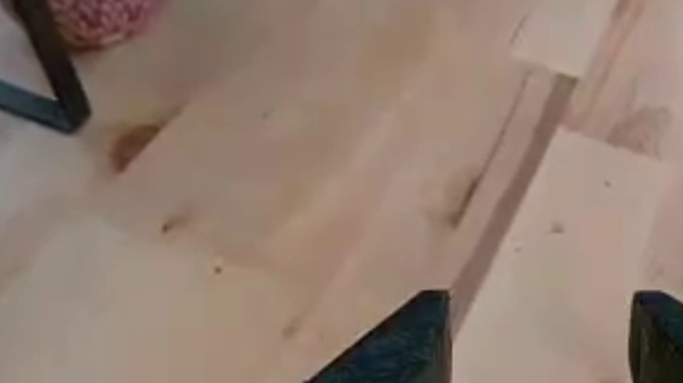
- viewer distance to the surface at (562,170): 27.6 cm
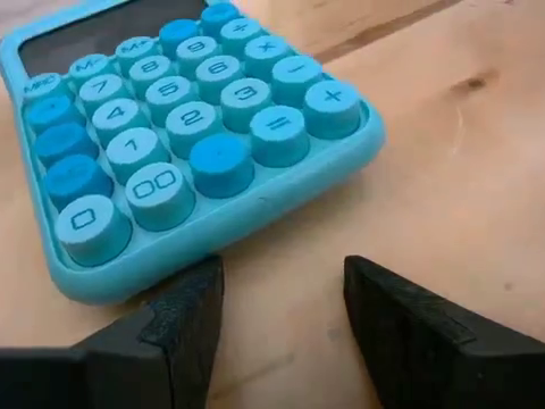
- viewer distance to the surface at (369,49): 17.9 cm
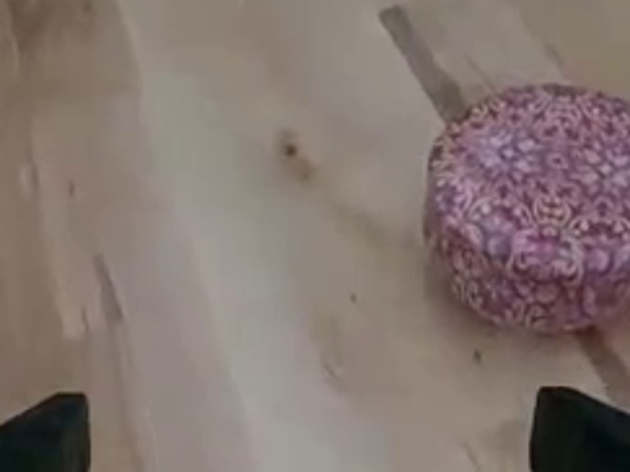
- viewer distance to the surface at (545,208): 20.6 cm
